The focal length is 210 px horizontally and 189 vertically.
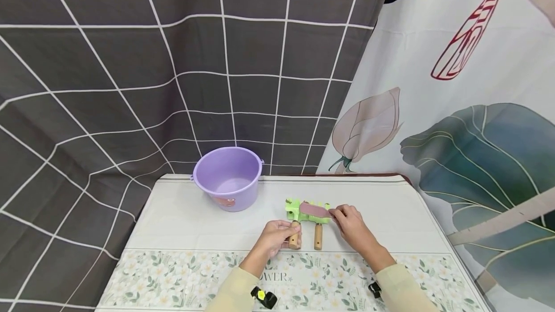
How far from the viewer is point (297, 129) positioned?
65.0 centimetres

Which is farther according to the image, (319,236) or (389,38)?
(319,236)

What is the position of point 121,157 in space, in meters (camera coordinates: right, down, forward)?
(-0.433, 0.005, 0.576)

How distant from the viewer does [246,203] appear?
699 mm

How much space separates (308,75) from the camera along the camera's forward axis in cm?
50.9

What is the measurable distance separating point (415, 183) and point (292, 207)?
500 mm

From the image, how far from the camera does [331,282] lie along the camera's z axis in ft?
1.882

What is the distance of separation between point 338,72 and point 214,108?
33.8 centimetres

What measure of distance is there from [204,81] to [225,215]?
1.543 feet

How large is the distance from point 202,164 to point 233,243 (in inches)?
11.35

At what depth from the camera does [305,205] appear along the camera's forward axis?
0.624m

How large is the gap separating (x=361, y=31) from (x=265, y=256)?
0.583 meters

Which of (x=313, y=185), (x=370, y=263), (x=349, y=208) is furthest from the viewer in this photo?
(x=313, y=185)

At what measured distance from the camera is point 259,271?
1.548ft

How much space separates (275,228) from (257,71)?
436mm

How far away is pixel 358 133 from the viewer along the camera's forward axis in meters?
0.663

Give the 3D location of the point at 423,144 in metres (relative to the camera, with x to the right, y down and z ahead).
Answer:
(0.498, -0.044, 0.720)

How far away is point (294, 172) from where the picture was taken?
0.821 m

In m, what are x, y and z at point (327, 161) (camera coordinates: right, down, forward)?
(0.188, 0.023, 0.782)

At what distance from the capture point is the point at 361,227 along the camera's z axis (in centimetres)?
53.5

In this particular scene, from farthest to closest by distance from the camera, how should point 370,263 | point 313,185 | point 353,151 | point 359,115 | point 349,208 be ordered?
point 313,185, point 353,151, point 359,115, point 349,208, point 370,263

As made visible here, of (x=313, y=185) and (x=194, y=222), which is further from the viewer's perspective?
(x=313, y=185)
